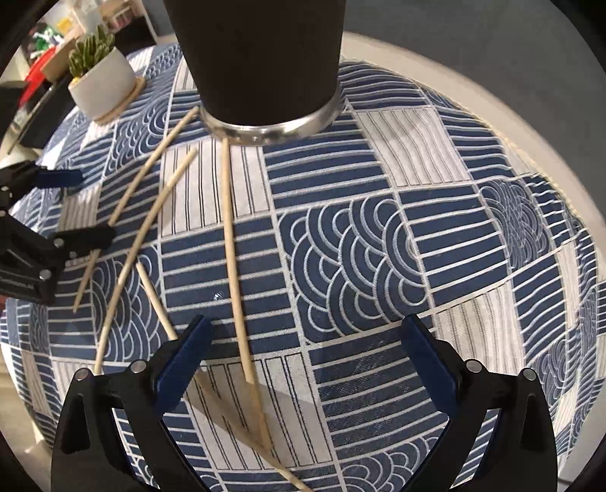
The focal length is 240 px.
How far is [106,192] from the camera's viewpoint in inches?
5.40

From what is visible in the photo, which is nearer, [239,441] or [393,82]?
[239,441]

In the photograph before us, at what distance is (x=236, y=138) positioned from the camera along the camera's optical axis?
14.2 centimetres

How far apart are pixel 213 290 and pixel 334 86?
15.4cm

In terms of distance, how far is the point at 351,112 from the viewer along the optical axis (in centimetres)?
15.2

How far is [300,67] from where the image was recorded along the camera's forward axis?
0.331 feet

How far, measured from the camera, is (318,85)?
0.394 feet

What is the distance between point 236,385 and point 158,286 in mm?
71

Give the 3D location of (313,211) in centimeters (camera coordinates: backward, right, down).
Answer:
(-12.9, 0.6, -1.9)

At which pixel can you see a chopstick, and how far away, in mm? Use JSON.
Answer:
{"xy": [233, 265], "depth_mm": 120}

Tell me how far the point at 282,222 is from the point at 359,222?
4.2cm

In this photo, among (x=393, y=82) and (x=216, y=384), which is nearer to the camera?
(x=216, y=384)

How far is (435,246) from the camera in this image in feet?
0.399

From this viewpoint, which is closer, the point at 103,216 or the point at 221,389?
the point at 221,389

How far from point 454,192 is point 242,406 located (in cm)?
18.2

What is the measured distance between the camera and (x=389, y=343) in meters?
0.107

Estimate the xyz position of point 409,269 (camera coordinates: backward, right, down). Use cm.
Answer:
(-11.8, 5.8, 1.3)

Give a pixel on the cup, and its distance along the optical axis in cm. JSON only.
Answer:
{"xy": [258, 55], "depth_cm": 8.6}

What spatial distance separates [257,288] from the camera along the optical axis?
0.117 meters
